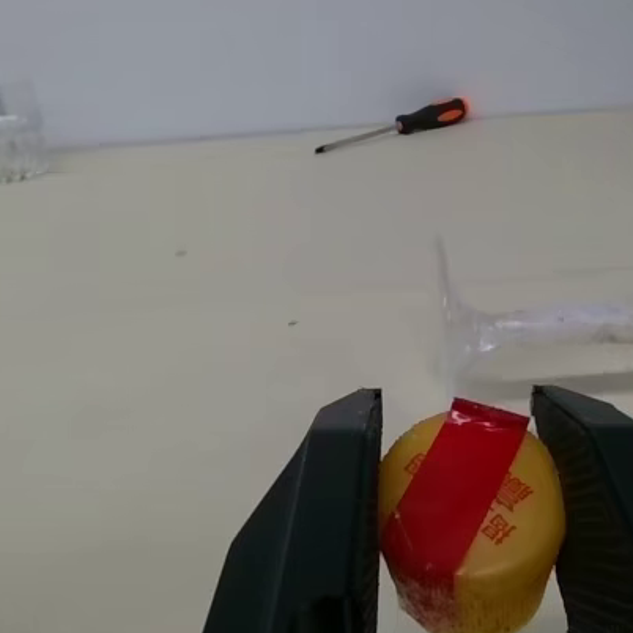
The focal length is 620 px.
[request] The red strip at x=438, y=517 — real length? In cm, please. Return JSON.
[reply] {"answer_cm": 2.5}
